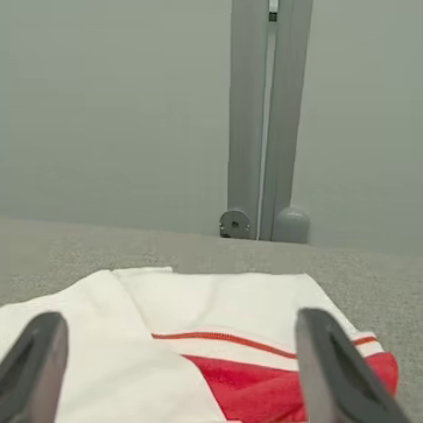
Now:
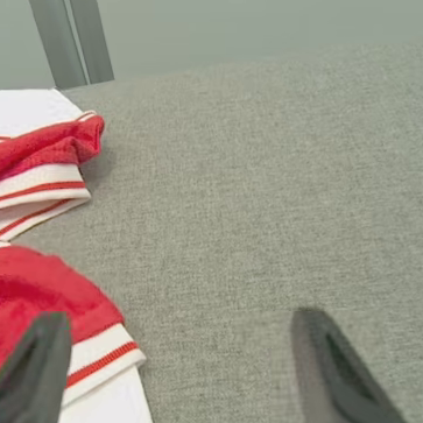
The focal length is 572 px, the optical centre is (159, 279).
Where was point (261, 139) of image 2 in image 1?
out of view
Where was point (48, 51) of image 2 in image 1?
[231, 172]
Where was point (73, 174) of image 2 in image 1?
out of view
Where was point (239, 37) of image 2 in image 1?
out of view
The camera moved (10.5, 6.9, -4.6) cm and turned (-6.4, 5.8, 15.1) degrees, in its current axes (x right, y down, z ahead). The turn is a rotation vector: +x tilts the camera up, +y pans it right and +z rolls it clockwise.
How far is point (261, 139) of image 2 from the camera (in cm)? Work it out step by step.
In image 1: out of view, so can't triangulate
Depth ≈ 30.2 cm
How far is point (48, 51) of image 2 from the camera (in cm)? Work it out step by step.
In image 1: (231, 172)
Lens distortion: small
Without the rotation = (231, 172) rotated by (6.4, -5.8, -15.1) degrees = (135, 98)
Shift in x = 135 - 48 = 87 px
Pixels from centre = 135 - 159 = -24 px
Depth = (focal length × move right - pixels from centre × move ahead) / shift = (572 × 10.5 - (-24) × (-4.6)) / 87 = (6006 - 110.4) / 87 = 5895.6 / 87 = 67.8 cm
